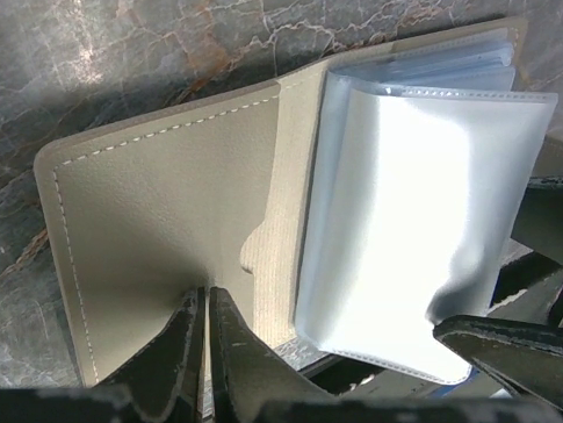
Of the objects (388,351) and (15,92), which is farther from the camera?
(388,351)

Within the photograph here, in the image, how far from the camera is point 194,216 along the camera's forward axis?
131 millimetres

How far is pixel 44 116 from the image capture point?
9.8cm

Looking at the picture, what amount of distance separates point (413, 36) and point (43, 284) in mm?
122

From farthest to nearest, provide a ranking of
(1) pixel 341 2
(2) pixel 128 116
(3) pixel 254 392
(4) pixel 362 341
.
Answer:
(4) pixel 362 341 → (1) pixel 341 2 → (2) pixel 128 116 → (3) pixel 254 392

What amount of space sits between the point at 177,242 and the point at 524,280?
0.255 m

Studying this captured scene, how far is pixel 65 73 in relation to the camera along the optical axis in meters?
0.097

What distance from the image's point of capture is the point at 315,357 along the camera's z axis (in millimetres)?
213

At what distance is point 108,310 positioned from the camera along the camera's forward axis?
128 millimetres

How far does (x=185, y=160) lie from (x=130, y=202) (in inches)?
0.66

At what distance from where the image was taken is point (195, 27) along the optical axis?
0.359 feet

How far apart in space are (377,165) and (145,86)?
0.066 metres

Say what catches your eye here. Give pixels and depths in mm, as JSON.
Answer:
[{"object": "tan cover", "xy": [160, 219], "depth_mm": 124}]

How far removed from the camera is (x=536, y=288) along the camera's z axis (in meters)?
0.329

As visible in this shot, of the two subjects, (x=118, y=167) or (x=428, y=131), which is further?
(x=428, y=131)

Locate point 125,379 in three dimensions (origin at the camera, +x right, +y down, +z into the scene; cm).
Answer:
(-2.6, 2.8, 7.9)

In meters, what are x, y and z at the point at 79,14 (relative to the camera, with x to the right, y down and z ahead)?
(-0.039, -0.038, 0.093)

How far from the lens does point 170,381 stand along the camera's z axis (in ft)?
0.258
